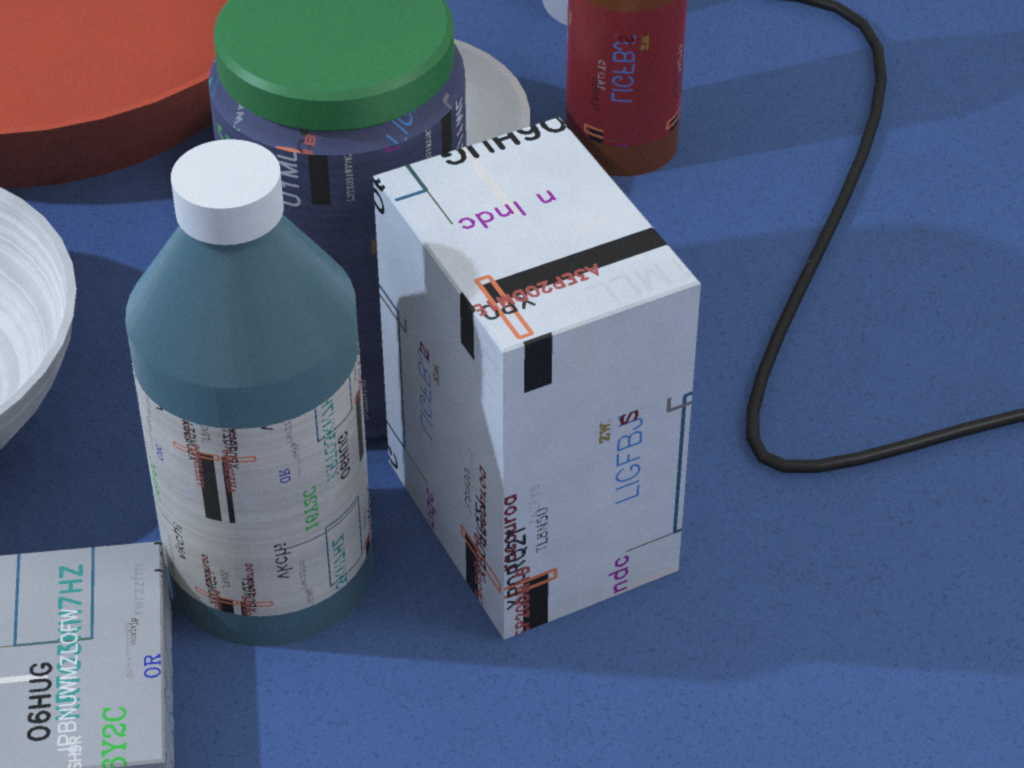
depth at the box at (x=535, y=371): 63.7 cm
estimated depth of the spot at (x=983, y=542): 74.4 cm
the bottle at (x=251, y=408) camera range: 63.9 cm
